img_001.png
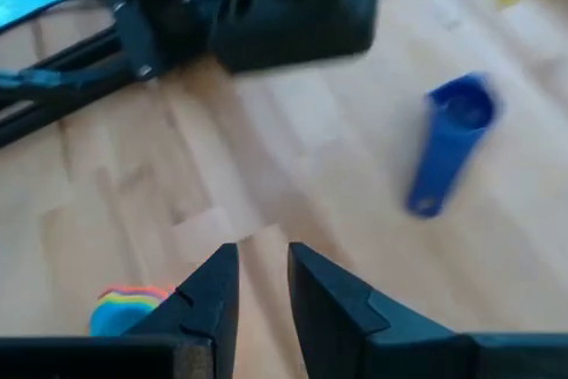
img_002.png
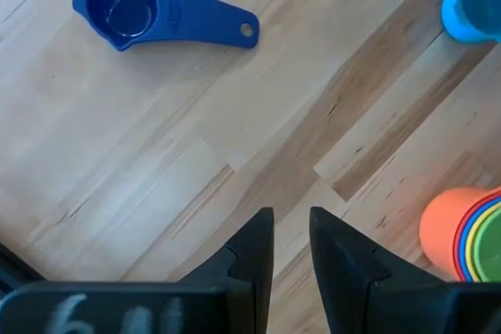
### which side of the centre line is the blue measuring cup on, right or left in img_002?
left

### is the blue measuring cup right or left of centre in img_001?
right

